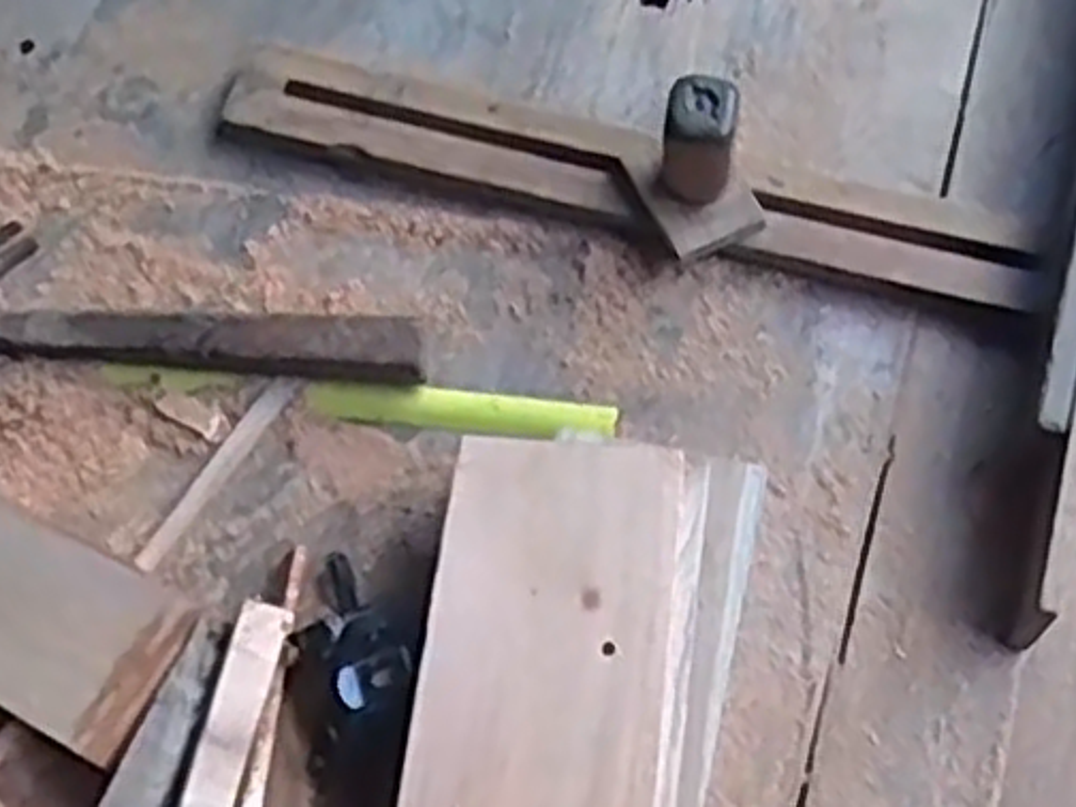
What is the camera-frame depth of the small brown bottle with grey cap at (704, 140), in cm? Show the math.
Edge pixels: (706, 74), (691, 204)
True span across the line of sight ~ 6.5 cm
Apparent span = sqrt((706 - 691)**2 + (204 - 74)**2) = 131 px
Focal length ~ 1280 px
Distance = focal length * true span / apparent span = 1280 * 6.5 / 131 = 63.5 cm
